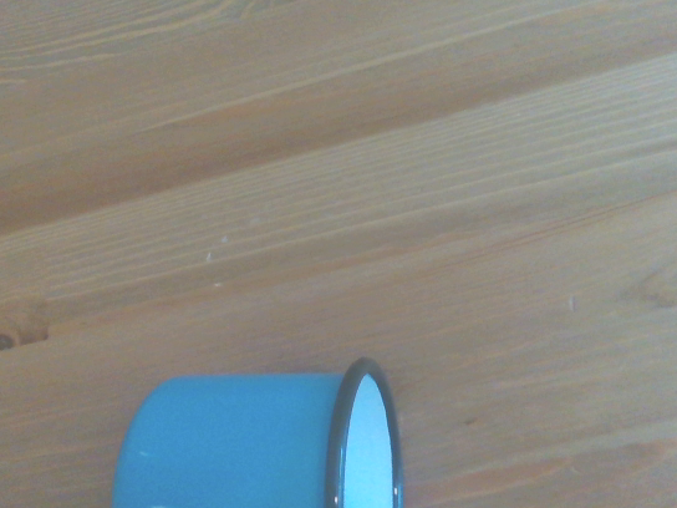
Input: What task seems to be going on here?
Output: The camera may be getting ready to pick up or move an item on the table, but no action is clearly visible.
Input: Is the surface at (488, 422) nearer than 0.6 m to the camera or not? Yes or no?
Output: Yes
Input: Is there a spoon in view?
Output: No, there is no spoon.
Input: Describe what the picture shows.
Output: A blue enamel-style mug with a dark rim lies on its side at the bottom of the view, on a wooden surface with visible grain.
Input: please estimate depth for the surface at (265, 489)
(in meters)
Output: 0.230 m
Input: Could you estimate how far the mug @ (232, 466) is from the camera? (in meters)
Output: 0.236 m
